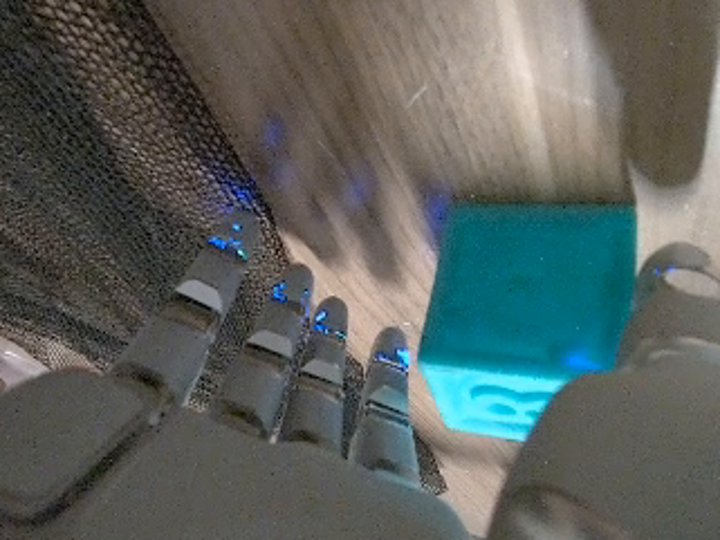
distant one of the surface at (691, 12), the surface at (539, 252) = the surface at (539, 252)
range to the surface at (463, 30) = 11.9 cm
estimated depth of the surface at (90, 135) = 18.4 cm
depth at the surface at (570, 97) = 12.6 cm
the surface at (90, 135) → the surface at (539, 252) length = 16.0 cm
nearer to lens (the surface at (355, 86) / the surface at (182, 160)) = the surface at (355, 86)
